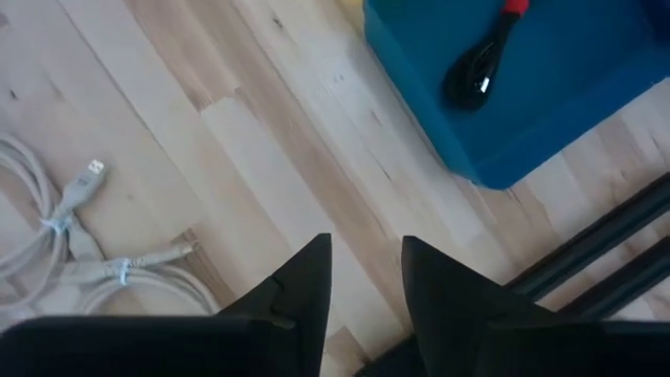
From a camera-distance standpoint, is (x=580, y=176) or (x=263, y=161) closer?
(x=263, y=161)

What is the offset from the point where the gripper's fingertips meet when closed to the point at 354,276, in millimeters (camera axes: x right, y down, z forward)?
(6, 62, 212)

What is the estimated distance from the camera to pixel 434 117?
0.261 m

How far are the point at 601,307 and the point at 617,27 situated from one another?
26.9 centimetres

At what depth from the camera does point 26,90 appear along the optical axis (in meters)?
0.290

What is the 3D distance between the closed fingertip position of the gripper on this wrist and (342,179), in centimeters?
20.8

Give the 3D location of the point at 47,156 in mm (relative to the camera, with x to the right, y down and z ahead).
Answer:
(-252, -30, 294)

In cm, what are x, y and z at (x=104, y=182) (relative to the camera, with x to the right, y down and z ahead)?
(-20.6, -0.8, 30.0)

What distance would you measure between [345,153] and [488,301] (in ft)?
0.840

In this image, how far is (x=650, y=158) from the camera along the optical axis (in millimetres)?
337

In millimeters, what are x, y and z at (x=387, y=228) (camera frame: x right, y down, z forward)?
(48, 35, 321)

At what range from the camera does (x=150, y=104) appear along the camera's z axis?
29.9cm

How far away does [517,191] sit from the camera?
0.329 m

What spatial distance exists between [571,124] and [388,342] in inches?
10.05

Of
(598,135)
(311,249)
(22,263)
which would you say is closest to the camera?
(311,249)

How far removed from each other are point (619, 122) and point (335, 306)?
331mm

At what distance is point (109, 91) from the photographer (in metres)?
0.295

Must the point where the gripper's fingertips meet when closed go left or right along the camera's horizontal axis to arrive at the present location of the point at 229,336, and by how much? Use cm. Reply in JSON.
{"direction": "left", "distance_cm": 2.2}

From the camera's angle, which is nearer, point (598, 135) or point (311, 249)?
point (311, 249)

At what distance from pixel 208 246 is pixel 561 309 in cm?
34.2

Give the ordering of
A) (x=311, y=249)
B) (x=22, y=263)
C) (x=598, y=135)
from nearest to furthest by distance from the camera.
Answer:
(x=311, y=249)
(x=22, y=263)
(x=598, y=135)

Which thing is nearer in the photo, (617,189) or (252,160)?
(252,160)

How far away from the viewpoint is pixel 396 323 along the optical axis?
327 millimetres

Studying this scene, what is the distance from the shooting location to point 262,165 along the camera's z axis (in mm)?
309

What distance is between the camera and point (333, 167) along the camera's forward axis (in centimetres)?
31.4

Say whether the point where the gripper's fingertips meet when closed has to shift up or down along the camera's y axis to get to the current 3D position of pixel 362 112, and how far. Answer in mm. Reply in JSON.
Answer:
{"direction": "up", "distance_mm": 91}

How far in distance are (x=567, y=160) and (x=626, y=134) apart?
0.066 metres
